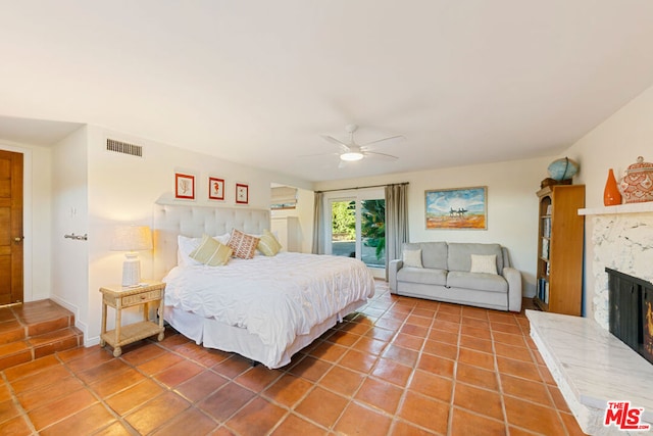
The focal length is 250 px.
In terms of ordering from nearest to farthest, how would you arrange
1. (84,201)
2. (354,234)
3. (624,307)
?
(624,307) < (84,201) < (354,234)

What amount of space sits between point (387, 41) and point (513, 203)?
4.23 metres

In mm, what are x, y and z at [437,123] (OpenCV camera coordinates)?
(1209, -1037, 2691)

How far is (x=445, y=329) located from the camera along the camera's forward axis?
3.10 m

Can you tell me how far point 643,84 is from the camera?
190cm

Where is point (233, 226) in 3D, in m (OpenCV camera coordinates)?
(-1.60, 0.14, 4.22)

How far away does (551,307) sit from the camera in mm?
3219

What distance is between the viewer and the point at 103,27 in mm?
1346

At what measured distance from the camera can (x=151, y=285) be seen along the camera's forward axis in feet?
8.98

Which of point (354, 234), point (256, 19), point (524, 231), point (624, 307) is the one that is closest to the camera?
point (256, 19)

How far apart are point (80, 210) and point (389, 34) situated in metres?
3.57

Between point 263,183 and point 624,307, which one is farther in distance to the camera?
point 263,183

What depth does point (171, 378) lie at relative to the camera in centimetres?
213

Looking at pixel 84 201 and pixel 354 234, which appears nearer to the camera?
pixel 84 201

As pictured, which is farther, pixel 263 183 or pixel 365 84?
pixel 263 183

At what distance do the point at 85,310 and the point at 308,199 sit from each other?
4.87 meters

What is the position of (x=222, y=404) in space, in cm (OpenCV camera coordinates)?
(-77, 139, 183)

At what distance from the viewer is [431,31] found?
1388 millimetres

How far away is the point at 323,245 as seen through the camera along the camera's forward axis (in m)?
6.40

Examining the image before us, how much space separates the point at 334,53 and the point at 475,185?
4.20m

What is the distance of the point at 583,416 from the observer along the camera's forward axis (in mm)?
1613

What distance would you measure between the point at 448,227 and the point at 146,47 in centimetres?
506

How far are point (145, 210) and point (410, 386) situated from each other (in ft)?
11.6
